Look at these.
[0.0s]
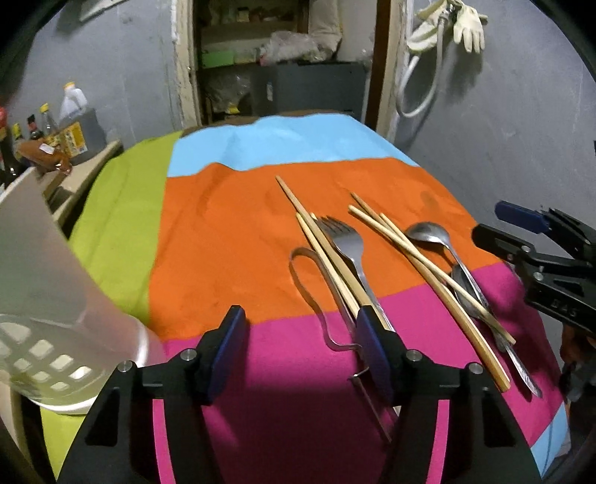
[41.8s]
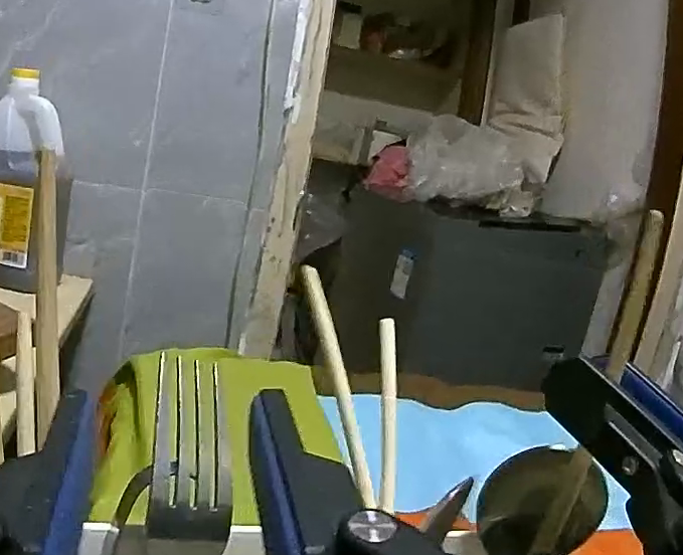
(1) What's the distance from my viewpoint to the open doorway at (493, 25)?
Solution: 1988 mm
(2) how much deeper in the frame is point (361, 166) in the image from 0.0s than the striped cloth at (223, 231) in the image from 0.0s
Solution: 82 mm
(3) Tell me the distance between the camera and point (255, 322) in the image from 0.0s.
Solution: 136 mm
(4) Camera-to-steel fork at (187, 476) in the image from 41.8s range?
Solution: 154 mm
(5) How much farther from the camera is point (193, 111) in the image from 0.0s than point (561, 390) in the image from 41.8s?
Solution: 355 mm
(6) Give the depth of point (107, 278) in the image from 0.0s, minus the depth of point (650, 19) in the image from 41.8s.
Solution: -1100 mm
